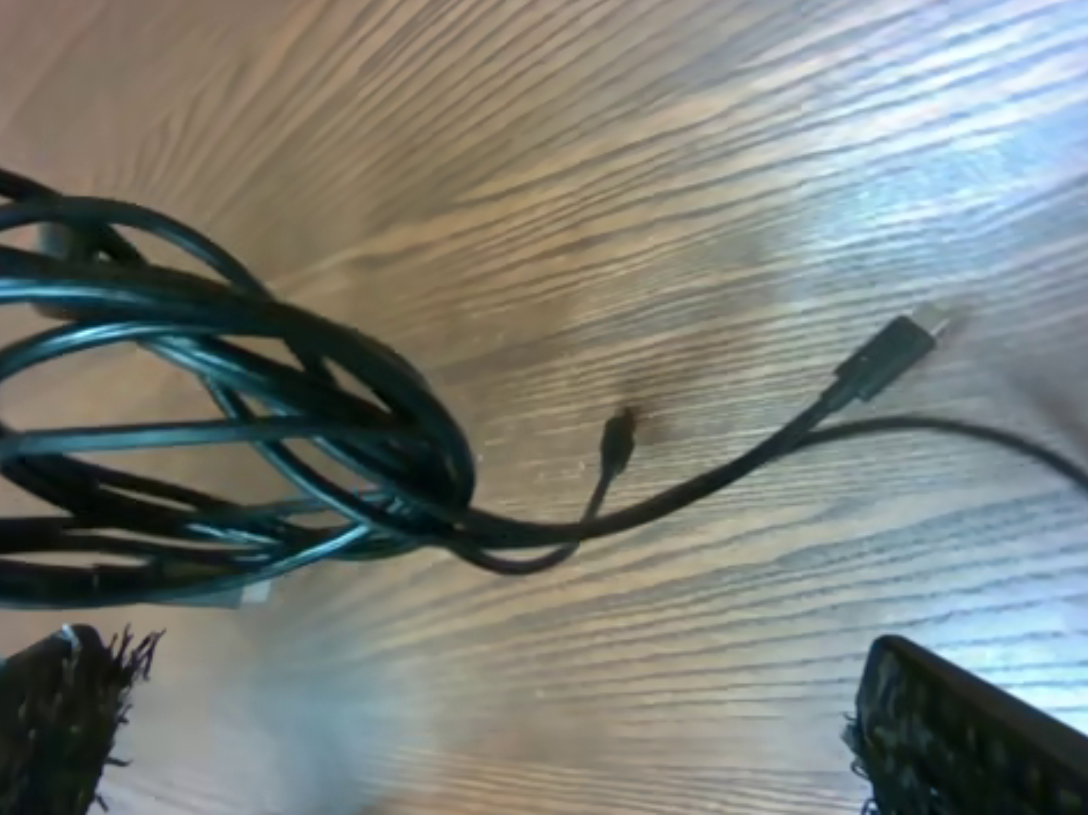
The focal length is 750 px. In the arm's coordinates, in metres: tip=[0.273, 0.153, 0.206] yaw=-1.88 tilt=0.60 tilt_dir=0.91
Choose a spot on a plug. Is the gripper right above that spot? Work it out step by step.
Plug: pixel (895, 349)
Spot straight below the gripper: (823, 377)
Error right in the image ≈ 0.022 m
Error up in the image ≈ 0.012 m
Image right, in the arm's axes = (cos(yaw), sin(yaw)) = (cos(-1.88), sin(-1.88)) = (-0.304, -0.953)
Image up, in the arm's axes = (-sin(yaw), cos(yaw)) = (0.953, -0.304)
Move = error right × image right + error up × image up = 0.022 × (-0.304, -0.953) + 0.012 × (0.953, -0.304) = (0.005, -0.025) m
Goal = tip + move = (0.273, 0.153) + (0.005, -0.025) = (0.278, 0.128) m
Length of the move = √(0.005² + (-0.025)²) = 0.025 m
Lined up (within 0.02 m)? 0.025 ≥ 0.02, so no
